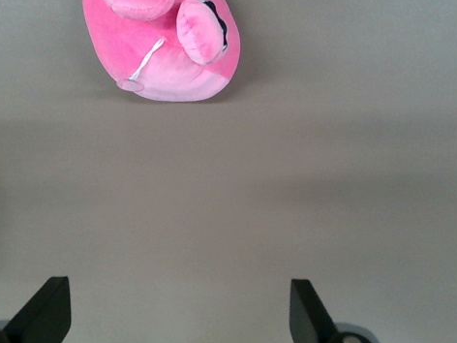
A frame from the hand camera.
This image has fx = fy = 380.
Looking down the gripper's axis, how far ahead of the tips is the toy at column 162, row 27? About 194 millimeters
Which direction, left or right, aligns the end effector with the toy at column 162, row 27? Left
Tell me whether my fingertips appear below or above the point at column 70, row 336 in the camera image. Above
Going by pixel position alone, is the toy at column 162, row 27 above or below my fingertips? Above
